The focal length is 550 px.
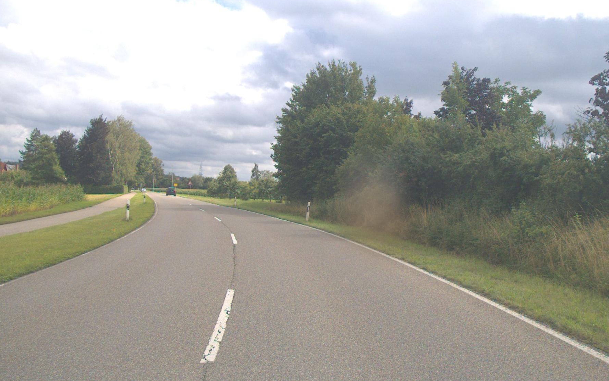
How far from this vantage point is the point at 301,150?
4050 cm

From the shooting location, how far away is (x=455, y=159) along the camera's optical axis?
1791 cm

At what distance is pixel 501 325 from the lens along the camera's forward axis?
653 cm

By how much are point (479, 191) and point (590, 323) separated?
11554 millimetres

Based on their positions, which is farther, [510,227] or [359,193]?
[359,193]

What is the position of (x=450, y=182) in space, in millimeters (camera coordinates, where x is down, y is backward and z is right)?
(-290, -19573, 5169)

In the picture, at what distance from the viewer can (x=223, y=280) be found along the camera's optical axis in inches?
395

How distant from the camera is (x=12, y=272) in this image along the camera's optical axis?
10.2 metres

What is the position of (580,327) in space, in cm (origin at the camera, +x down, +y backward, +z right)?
(146, -614, 308)

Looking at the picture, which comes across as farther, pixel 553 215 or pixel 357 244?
pixel 357 244

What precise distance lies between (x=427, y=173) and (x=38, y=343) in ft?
49.6

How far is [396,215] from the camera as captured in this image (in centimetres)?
2163

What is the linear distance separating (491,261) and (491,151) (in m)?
4.29

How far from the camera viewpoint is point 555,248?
10879 millimetres

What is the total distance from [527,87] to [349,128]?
12947mm

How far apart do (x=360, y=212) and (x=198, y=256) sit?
1323 cm

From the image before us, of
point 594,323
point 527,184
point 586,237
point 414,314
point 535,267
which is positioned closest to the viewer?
point 594,323

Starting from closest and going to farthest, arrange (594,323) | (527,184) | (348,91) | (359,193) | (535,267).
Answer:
(594,323)
(535,267)
(527,184)
(359,193)
(348,91)

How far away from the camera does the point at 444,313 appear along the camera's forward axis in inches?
283

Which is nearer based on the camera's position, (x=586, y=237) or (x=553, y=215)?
(x=586, y=237)

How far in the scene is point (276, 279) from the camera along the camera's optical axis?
10208mm

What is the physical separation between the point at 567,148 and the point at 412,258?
435 cm

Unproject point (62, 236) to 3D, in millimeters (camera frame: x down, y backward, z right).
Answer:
(1495, -18941, -8212)
